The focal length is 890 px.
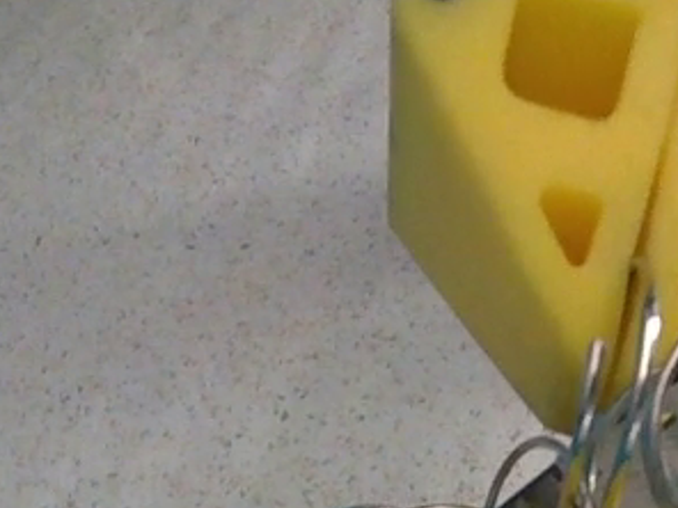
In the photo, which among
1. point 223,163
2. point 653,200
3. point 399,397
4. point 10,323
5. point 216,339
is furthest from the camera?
point 223,163

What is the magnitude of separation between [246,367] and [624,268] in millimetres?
353

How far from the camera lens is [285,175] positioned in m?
0.49

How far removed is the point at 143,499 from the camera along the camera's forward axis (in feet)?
1.25

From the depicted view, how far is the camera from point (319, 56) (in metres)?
0.56

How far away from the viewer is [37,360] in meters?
0.46

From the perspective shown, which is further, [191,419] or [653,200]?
[191,419]

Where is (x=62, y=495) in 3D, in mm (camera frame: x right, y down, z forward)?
(-117, 104, 397)

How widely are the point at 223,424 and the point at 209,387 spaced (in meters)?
0.02

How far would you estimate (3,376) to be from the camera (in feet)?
1.50

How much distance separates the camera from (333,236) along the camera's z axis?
0.45 meters

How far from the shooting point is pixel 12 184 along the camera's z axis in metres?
0.57

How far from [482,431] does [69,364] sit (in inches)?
8.27

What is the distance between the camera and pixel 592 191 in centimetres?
7.1

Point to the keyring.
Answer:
(582, 486)

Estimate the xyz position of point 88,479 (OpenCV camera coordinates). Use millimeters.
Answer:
(-107, 98, 398)

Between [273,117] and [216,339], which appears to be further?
[273,117]

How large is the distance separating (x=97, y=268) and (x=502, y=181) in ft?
1.45
